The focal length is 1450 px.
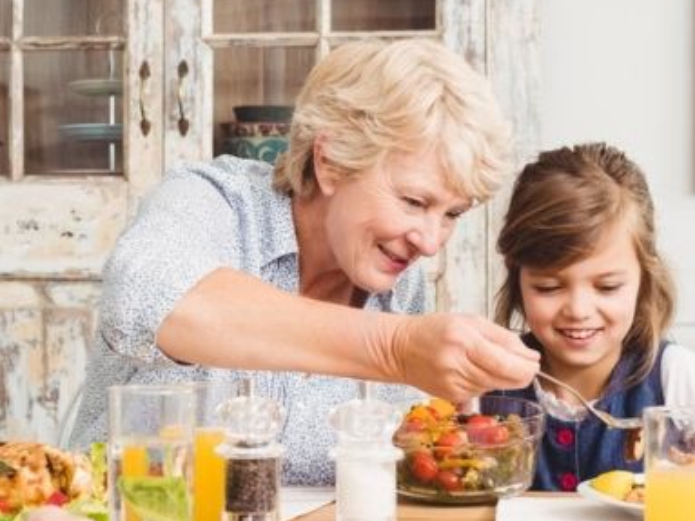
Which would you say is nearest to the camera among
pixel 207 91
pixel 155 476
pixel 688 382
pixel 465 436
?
pixel 155 476

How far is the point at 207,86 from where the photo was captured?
128 inches

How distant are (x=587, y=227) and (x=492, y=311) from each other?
82 cm

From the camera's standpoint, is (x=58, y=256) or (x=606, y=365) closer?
(x=606, y=365)

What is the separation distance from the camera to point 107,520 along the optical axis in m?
1.51

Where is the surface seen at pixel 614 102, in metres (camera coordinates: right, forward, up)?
(0.61, 3.35, 0.36)

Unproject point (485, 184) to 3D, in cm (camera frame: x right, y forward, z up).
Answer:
(21, 227, 12)

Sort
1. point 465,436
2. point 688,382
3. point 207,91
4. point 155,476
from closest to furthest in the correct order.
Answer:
point 155,476 → point 465,436 → point 688,382 → point 207,91

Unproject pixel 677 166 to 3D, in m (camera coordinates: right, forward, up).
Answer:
(0.75, 3.33, 0.21)

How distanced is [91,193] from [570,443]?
1.41 meters

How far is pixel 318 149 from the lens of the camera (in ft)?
7.42

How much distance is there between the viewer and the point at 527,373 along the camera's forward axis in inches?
66.3

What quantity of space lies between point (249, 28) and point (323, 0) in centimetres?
18

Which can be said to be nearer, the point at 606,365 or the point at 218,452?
the point at 218,452

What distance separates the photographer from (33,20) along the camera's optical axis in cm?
338

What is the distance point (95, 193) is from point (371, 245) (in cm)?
120

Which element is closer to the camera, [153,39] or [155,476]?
[155,476]

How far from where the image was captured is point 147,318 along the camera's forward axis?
6.40ft

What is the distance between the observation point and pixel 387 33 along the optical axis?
10.6 ft

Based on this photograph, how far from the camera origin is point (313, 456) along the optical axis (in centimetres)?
211

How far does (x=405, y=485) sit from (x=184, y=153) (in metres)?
1.63

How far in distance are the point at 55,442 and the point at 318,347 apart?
1.57 m

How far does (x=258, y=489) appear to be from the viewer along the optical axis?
4.68ft
